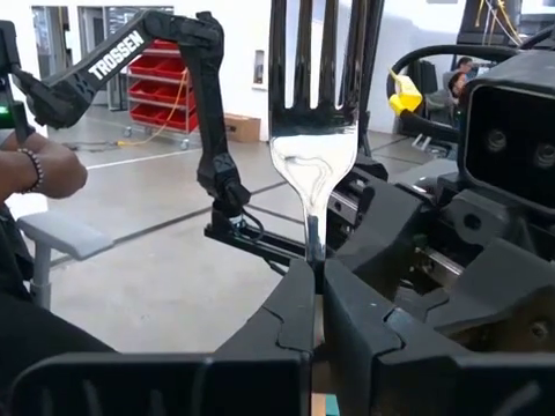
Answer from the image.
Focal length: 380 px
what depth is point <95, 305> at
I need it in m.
1.82
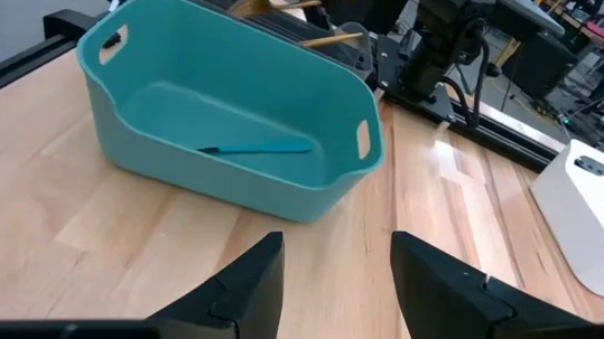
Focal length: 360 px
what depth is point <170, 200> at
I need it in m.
0.26
